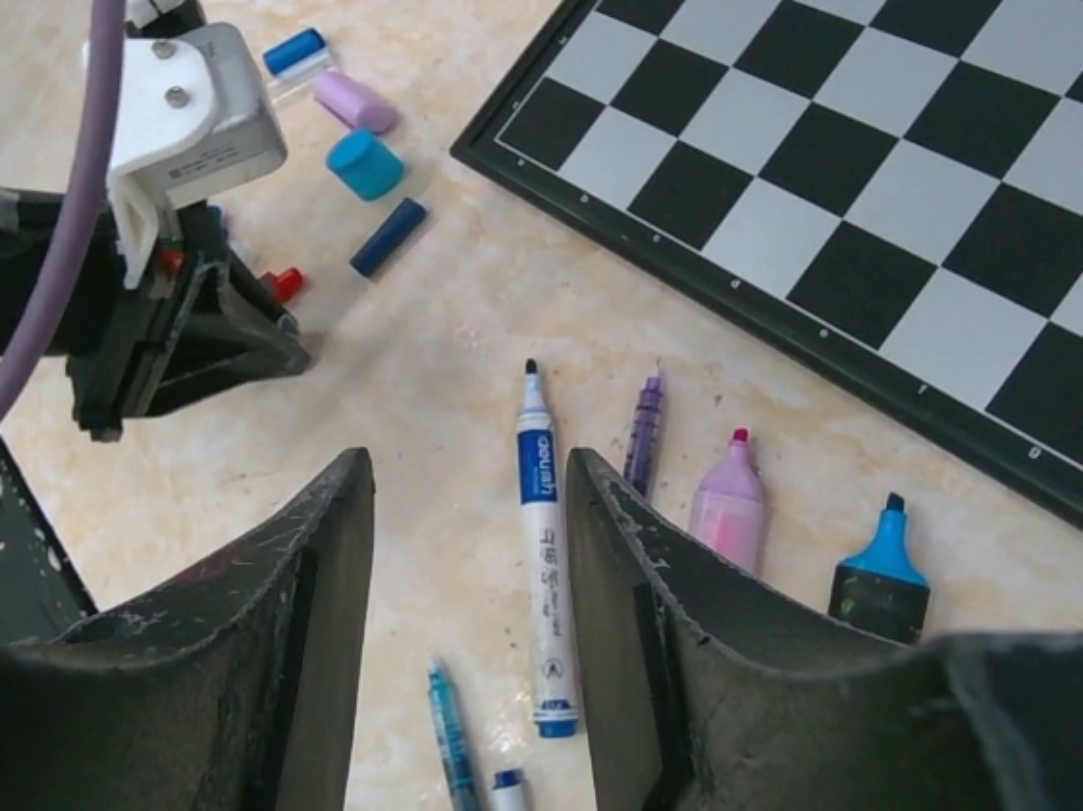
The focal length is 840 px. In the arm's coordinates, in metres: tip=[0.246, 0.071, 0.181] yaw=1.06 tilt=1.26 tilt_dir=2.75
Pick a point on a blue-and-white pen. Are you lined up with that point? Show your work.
Blue-and-white pen: pixel (546, 561)
Spot straight below the gripper: (639, 568)
Gap right in the picture ≈ -0.035 m
Gap up in the picture ≈ 0.006 m
Picture right, in the arm's axes = (cos(yaw), sin(yaw)) = (cos(1.06), sin(1.06)) = (0.489, 0.872)
Picture up, in the arm's axes = (-sin(yaw), cos(yaw)) = (-0.872, 0.489)
Move = gap right × picture right + gap up × picture up = -0.035 × (0.489, 0.872) + 0.006 × (-0.872, 0.489) = (-0.022, -0.028) m
Target = tip + move = (0.246, 0.071) + (-0.022, -0.028) = (0.224, 0.043) m
Length of the move = √((-0.022)² + (-0.028)²) = 0.036 m
Lined up (within 0.02 m)? 0.036 ≥ 0.02, so no
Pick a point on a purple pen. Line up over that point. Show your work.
Purple pen: pixel (644, 424)
Spot straight below the gripper: (639, 568)
Gap right in the picture ≈ 0.003 m
Gap up in the picture ≈ 0.053 m
Picture right, in the arm's axes = (cos(yaw), sin(yaw)) = (cos(1.06), sin(1.06)) = (0.489, 0.872)
Picture up, in the arm's axes = (-sin(yaw), cos(yaw)) = (-0.872, 0.489)
Move = gap right × picture right + gap up × picture up = 0.003 × (0.489, 0.872) + 0.053 × (-0.872, 0.489) = (-0.045, 0.029) m
Target = tip + move = (0.246, 0.071) + (-0.045, 0.029) = (0.201, 0.100) m
Length of the move = √((-0.045)² + 0.029²) = 0.054 m
Lined up already (within 0.02 m)? 0.054 ≥ 0.02, so no
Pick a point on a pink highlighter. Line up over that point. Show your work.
Pink highlighter: pixel (725, 494)
Spot straight below the gripper: (639, 568)
Gap right in the picture ≈ 0.031 m
Gap up in the picture ≈ 0.024 m
Picture right, in the arm's axes = (cos(yaw), sin(yaw)) = (cos(1.06), sin(1.06)) = (0.489, 0.872)
Picture up, in the arm's axes = (-sin(yaw), cos(yaw)) = (-0.872, 0.489)
Move = gap right × picture right + gap up × picture up = 0.031 × (0.489, 0.872) + 0.024 × (-0.872, 0.489) = (-0.006, 0.039) m
Target = tip + move = (0.246, 0.071) + (-0.006, 0.039) = (0.240, 0.110) m
Length of the move = √((-0.006)² + 0.039²) = 0.039 m
Lined up already (within 0.02 m)? 0.039 ≥ 0.02, so no
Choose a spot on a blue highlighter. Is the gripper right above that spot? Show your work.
Blue highlighter: pixel (883, 580)
Spot straight below the gripper: (639, 568)
Gap right in the picture ≈ 0.076 m
Gap up in the picture ≈ -0.007 m
Picture right, in the arm's axes = (cos(yaw), sin(yaw)) = (cos(1.06), sin(1.06)) = (0.489, 0.872)
Picture up, in the arm's axes = (-sin(yaw), cos(yaw)) = (-0.872, 0.489)
Move = gap right × picture right + gap up × picture up = 0.076 × (0.489, 0.872) + (-0.007) × (-0.872, 0.489) = (0.043, 0.063) m
Target = tip + move = (0.246, 0.071) + (0.043, 0.063) = (0.289, 0.134) m
Length of the move = √(0.043² + 0.063²) = 0.076 m
Lined up (within 0.02 m)? 0.076 ≥ 0.02, so no
